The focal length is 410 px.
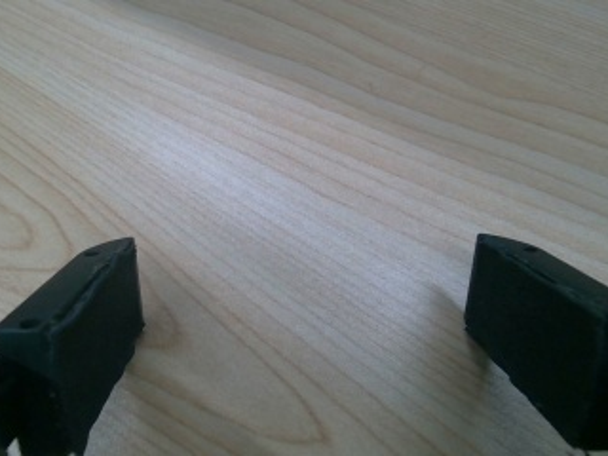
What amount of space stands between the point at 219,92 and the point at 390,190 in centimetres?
6.6

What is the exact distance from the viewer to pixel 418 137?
0.134 m

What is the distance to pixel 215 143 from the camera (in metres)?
0.127

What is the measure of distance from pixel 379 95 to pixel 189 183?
70 millimetres

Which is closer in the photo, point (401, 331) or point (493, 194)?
point (401, 331)

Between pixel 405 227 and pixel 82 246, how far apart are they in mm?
89

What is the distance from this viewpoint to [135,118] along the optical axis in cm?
13.0

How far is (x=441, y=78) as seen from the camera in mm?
148

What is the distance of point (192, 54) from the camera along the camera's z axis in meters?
0.146

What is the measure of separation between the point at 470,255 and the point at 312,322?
47mm

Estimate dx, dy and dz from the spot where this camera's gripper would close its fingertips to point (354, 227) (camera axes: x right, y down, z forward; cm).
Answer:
(1.5, -0.7, 0.4)

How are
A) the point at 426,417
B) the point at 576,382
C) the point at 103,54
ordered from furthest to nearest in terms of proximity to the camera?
the point at 103,54, the point at 426,417, the point at 576,382

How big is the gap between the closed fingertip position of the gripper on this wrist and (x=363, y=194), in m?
0.026

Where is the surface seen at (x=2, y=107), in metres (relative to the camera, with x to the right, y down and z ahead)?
(-0.100, -0.040, 0.128)

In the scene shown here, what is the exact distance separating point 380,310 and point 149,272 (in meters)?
0.060

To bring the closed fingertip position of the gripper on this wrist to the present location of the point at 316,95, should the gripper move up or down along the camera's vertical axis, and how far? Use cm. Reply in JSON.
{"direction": "up", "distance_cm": 5.1}

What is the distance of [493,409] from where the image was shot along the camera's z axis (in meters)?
0.096

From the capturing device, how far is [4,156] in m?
0.119

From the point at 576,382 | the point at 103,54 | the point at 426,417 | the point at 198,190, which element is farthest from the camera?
the point at 103,54

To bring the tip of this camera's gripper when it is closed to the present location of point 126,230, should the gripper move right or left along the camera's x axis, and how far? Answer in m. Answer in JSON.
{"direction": "left", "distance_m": 0.048}

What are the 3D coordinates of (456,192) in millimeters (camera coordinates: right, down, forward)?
(44, -10, 124)

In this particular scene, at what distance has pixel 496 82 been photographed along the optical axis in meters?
0.149

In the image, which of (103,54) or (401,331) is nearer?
(401,331)

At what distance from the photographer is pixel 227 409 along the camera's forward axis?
9.0 centimetres

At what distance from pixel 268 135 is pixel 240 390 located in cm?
7.6

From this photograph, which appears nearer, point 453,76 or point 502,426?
point 502,426

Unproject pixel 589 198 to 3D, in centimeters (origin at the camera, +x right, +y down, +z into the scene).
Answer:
(8.3, -0.9, 12.7)
